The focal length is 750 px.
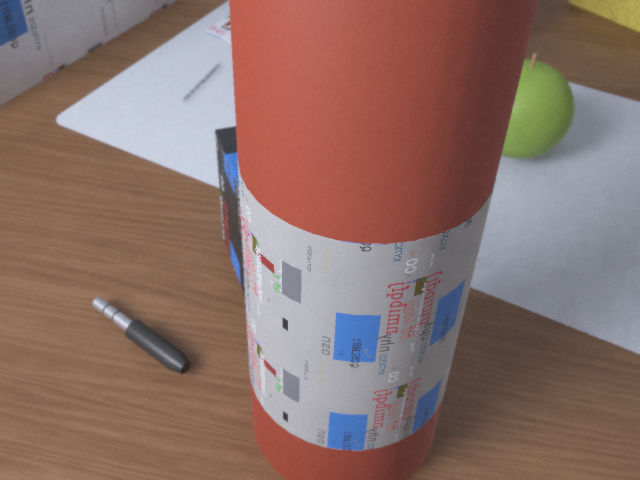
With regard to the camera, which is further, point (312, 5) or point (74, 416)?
point (74, 416)

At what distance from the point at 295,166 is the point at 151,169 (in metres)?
0.304

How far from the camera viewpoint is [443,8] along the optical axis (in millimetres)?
176

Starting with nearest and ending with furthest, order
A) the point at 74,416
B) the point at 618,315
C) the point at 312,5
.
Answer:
the point at 312,5 < the point at 74,416 < the point at 618,315

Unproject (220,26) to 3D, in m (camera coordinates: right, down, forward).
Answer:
(-0.085, -0.183, 0.643)

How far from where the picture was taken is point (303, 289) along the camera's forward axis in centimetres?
24.7

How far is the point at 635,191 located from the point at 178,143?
1.015 feet

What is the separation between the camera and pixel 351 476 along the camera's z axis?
31.8 cm

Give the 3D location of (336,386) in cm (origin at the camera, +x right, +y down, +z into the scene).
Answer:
(0.6, 5.4, 27.6)

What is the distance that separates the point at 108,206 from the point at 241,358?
14.9 centimetres

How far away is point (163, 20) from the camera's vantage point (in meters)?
0.650

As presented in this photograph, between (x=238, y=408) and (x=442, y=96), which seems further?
(x=238, y=408)

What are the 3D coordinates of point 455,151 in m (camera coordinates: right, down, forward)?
(0.038, -0.025, 0.208)

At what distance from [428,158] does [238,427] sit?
0.199 meters

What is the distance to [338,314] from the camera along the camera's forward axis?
249mm

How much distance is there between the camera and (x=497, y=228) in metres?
0.465

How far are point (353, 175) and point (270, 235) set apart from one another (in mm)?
44

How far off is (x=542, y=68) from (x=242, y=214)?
0.991 feet

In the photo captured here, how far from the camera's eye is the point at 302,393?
0.937 feet

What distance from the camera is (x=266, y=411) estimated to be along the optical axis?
0.316 m

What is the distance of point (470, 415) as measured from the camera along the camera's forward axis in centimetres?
36.5

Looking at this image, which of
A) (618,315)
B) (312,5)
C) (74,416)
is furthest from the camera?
(618,315)
